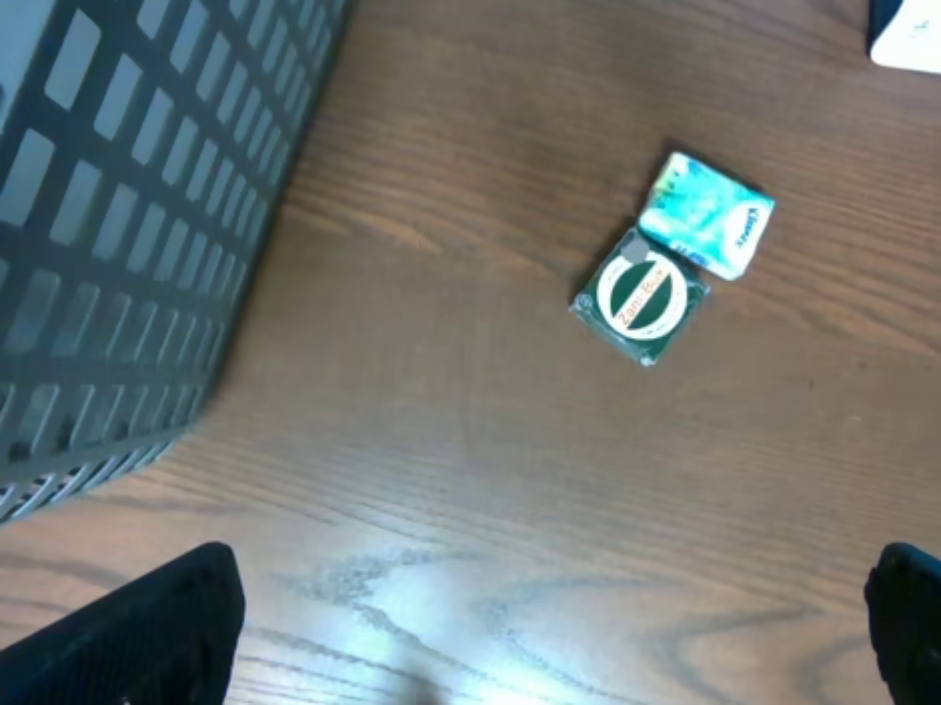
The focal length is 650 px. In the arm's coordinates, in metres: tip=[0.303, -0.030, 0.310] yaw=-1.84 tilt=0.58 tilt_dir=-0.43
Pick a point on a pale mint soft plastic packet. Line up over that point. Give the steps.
Pale mint soft plastic packet: at (707, 215)
Spot straight below the gripper: (494, 462)
Offset right in the picture ~ 0.127 m
Offset up in the picture ~ 0.153 m
Picture right, in the arm's axes = (cos(yaw), sin(yaw)) = (cos(-1.84), sin(-1.84)) = (-0.266, -0.964)
Picture up, in the arm's axes = (-sin(yaw), cos(yaw)) = (0.964, -0.266)
Move = offset right * picture right + offset up * picture up = 0.127 * (-0.266, -0.964) + 0.153 * (0.964, -0.266) = (0.114, -0.163) m
Target = tip + move = (0.303, -0.030) + (0.114, -0.163) = (0.417, -0.193) m
Distance to move = sqrt(0.114**2 + (-0.163)**2) = 0.199 m
Lined up to begin with (within 0.02 m)? 0.199 >= 0.02, so no
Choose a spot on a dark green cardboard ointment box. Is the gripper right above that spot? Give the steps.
Dark green cardboard ointment box: at (639, 299)
Spot straight below the gripper: (494, 462)
Offset right in the picture ~ 0.085 m
Offset up in the picture ~ 0.101 m
Picture right, in the arm's axes = (cos(yaw), sin(yaw)) = (cos(-1.84), sin(-1.84)) = (-0.266, -0.964)
Picture up, in the arm's axes = (-sin(yaw), cos(yaw)) = (0.964, -0.266)
Move = offset right * picture right + offset up * picture up = 0.085 * (-0.266, -0.964) + 0.101 * (0.964, -0.266) = (0.075, -0.109) m
Target = tip + move = (0.303, -0.030) + (0.075, -0.109) = (0.378, -0.139) m
Distance to move = sqrt(0.075**2 + (-0.109)**2) = 0.132 m
Lined up (within 0.02 m)? 0.132 >= 0.02, so no
